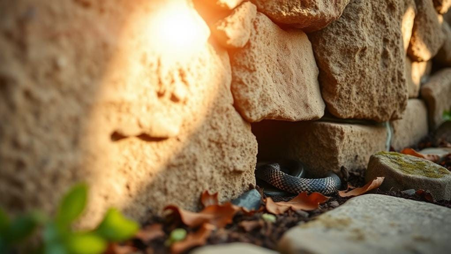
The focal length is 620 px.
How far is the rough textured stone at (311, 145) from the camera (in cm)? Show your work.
Endpoints: (258, 148), (385, 148)
Actual size ≈ 27.2 cm
Apparent size = 385 - 258 = 127 px
Distance = focal length * actual size / apparent size = 620 * 27.2 / 127 = 132.8 cm
